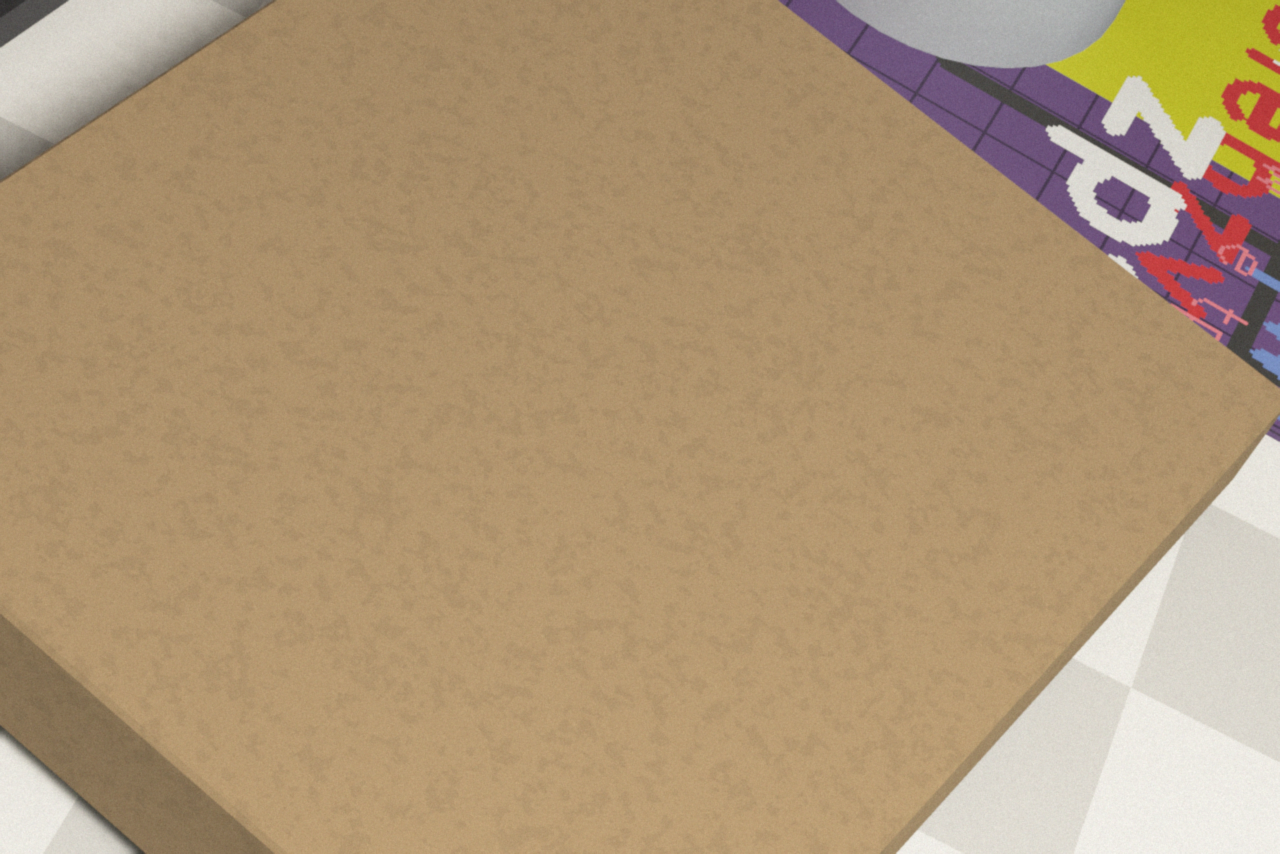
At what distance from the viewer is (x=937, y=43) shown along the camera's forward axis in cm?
58.4

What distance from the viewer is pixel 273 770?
0.429 m

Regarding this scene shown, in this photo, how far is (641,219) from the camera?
50.8 cm

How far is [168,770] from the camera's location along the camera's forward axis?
42.8cm

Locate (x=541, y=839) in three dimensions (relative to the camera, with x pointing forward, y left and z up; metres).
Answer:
(0.435, 0.013, -0.054)

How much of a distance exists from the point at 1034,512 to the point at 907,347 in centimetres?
3.3

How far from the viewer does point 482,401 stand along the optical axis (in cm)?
47.7

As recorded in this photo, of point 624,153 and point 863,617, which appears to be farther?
point 624,153

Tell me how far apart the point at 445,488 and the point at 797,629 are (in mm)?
53

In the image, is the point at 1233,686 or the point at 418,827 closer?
the point at 418,827

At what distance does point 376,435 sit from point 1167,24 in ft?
0.689

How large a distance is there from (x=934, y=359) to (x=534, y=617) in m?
0.087

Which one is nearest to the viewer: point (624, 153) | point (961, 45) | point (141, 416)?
point (141, 416)

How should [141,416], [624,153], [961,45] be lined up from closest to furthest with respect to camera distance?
[141,416] → [624,153] → [961,45]

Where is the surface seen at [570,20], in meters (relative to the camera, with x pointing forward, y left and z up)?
(0.530, 0.011, 0.065)

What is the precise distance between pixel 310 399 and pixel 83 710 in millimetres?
60

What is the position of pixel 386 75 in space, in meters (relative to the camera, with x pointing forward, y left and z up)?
(0.510, 0.039, 0.054)

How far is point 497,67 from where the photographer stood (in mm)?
518

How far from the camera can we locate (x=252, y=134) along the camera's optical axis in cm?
49.5

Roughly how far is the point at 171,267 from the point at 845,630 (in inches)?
4.30

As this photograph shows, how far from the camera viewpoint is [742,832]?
1.459ft

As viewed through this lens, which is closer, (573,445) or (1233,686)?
(573,445)

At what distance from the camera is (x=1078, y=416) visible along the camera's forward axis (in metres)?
0.510
